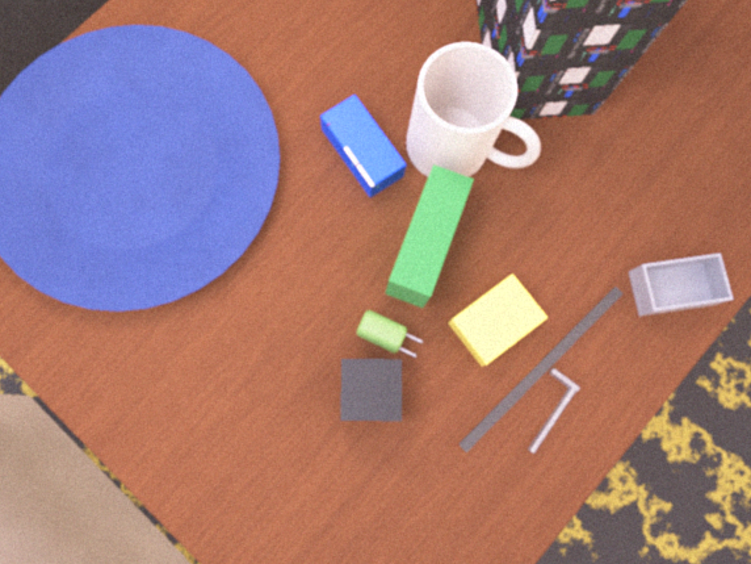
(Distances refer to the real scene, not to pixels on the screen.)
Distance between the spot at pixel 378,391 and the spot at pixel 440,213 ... 14.8 cm
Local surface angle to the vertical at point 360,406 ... 90°
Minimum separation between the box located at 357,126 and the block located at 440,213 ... 2.2 cm
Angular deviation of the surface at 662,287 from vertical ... 90°
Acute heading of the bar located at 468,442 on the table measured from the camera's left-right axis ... 44°
